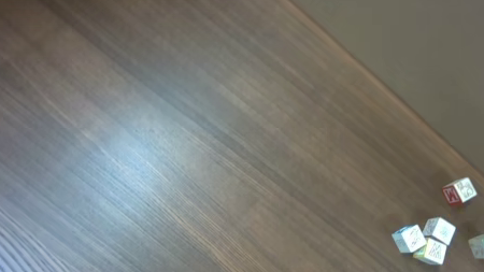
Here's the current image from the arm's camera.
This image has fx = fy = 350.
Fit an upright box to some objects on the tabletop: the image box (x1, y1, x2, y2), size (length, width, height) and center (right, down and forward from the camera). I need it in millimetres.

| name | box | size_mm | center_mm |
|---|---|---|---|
| white letter cube | [393, 225, 425, 254] | [35, 31, 30] | [236, 147, 467] |
| white letter cube | [423, 217, 456, 246] | [39, 31, 30] | [286, 139, 475] |
| white letter cube | [443, 177, 478, 205] | [34, 33, 31] | [331, 85, 501] |

